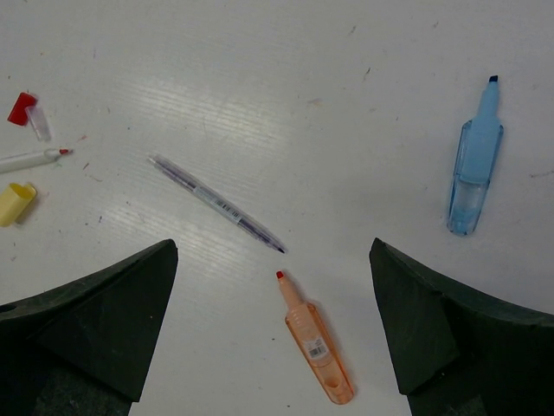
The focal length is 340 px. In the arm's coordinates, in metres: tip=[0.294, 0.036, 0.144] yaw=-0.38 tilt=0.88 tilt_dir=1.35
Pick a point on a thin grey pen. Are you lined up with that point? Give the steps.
Thin grey pen: at (166, 166)
Going straight down, the gripper lands at: (311, 227)
Offset right in the picture: about -0.128 m
Offset up in the picture: about 0.052 m
Picture right, in the arm's axes = (cos(yaw), sin(yaw)) = (cos(-0.38), sin(-0.38)) = (0.929, -0.371)
Picture up, in the arm's axes = (-sin(yaw), cos(yaw)) = (0.371, 0.929)
Move = offset right * picture right + offset up * picture up = -0.128 * (0.929, -0.371) + 0.052 * (0.371, 0.929) = (-0.100, 0.096) m
Target = tip + move = (0.294, 0.036) + (-0.100, 0.096) = (0.194, 0.132) m
Length of the move = sqrt((-0.100)^2 + 0.096^2) = 0.139 m
Lined up (within 0.02 m)? 0.139 >= 0.02, so no
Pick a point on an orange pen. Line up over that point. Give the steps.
Orange pen: at (303, 320)
Going straight down, the gripper lands at: (311, 227)
Offset right in the picture: about -0.005 m
Offset up in the picture: about -0.074 m
Picture right, in the arm's axes = (cos(yaw), sin(yaw)) = (cos(-0.38), sin(-0.38)) = (0.929, -0.371)
Picture up, in the arm's axes = (-sin(yaw), cos(yaw)) = (0.371, 0.929)
Move = offset right * picture right + offset up * picture up = -0.005 * (0.929, -0.371) + (-0.074) * (0.371, 0.929) = (-0.032, -0.067) m
Target = tip + move = (0.294, 0.036) + (-0.032, -0.067) = (0.262, -0.031) m
Length of the move = sqrt((-0.032)^2 + (-0.067)^2) = 0.074 m
Already lined up (within 0.02 m)? 0.074 >= 0.02, so no
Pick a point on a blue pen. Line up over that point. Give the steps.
Blue pen: at (481, 132)
Going straight down, the gripper lands at: (311, 227)
Offset right in the picture: about 0.126 m
Offset up in the picture: about 0.071 m
Picture right, in the arm's axes = (cos(yaw), sin(yaw)) = (cos(-0.38), sin(-0.38)) = (0.929, -0.371)
Picture up, in the arm's axes = (-sin(yaw), cos(yaw)) = (0.371, 0.929)
Move = offset right * picture right + offset up * picture up = 0.126 * (0.929, -0.371) + 0.071 * (0.371, 0.929) = (0.143, 0.019) m
Target = tip + move = (0.294, 0.036) + (0.143, 0.019) = (0.437, 0.055) m
Length of the move = sqrt(0.143^2 + 0.019^2) = 0.144 m
Already lined up (within 0.02 m)? 0.144 >= 0.02, so no
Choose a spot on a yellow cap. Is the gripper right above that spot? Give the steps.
Yellow cap: at (16, 197)
Going straight down, the gripper lands at: (311, 227)
Offset right in the picture: about -0.276 m
Offset up in the picture: about 0.025 m
Picture right, in the arm's axes = (cos(yaw), sin(yaw)) = (cos(-0.38), sin(-0.38)) = (0.929, -0.371)
Picture up, in the arm's axes = (-sin(yaw), cos(yaw)) = (0.371, 0.929)
Move = offset right * picture right + offset up * picture up = -0.276 * (0.929, -0.371) + 0.025 * (0.371, 0.929) = (-0.247, 0.126) m
Target = tip + move = (0.294, 0.036) + (-0.247, 0.126) = (0.047, 0.162) m
Length of the move = sqrt((-0.247)^2 + 0.126^2) = 0.277 m
Lined up (within 0.02 m)? 0.277 >= 0.02, so no
